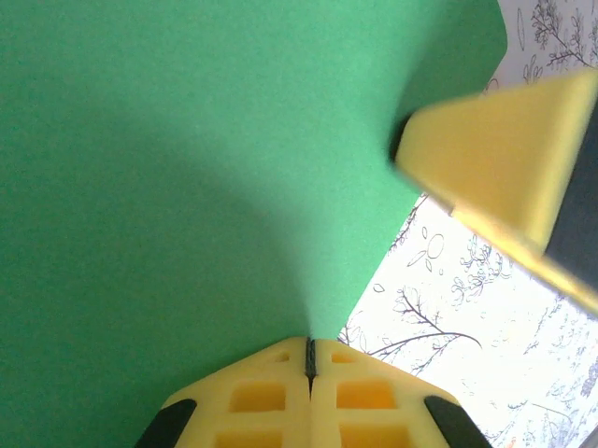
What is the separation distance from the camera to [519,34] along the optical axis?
4.74 inches

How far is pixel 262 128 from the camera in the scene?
7.4 cm

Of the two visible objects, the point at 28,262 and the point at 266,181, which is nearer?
the point at 28,262

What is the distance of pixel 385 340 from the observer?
0.116 m

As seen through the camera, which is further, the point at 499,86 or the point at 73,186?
the point at 499,86

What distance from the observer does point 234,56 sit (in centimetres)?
6.7

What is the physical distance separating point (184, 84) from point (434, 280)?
10.0cm

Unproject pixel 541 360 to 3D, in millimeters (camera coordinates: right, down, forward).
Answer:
(149, 85, 224)

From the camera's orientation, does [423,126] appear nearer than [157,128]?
No

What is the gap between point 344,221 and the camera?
0.302ft

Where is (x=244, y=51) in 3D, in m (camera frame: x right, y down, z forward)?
(-0.011, -0.032, 0.068)

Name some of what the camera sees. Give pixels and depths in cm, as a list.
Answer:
- paper (188, 187): 6.8 cm

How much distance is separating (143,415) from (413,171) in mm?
81

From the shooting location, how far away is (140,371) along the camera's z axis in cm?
7.2

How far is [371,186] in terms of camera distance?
0.310 ft

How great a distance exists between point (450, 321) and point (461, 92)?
0.275ft

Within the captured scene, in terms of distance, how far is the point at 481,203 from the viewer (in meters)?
0.075

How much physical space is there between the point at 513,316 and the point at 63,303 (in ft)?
0.621
